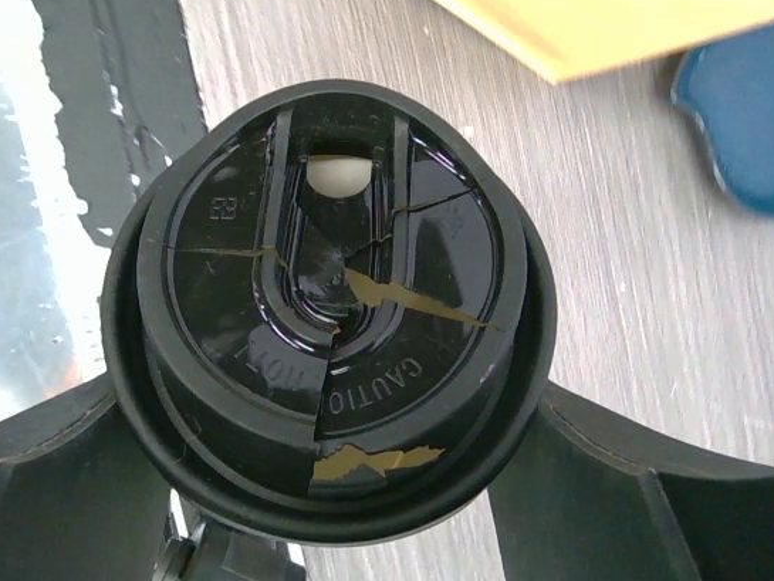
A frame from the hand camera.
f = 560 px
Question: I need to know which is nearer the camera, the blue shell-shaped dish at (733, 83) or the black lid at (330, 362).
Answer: That's the black lid.

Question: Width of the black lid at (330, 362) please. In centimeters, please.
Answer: I'd estimate 7.7 centimeters.

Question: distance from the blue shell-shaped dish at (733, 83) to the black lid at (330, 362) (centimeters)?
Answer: Roughly 47.2 centimeters.

